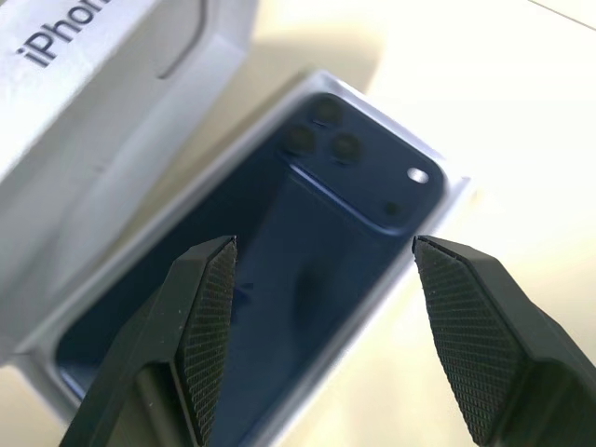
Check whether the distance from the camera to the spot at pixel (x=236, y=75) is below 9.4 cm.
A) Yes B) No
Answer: B
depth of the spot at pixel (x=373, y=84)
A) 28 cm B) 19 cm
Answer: B
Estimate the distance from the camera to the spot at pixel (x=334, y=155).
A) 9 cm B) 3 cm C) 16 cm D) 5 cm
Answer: C
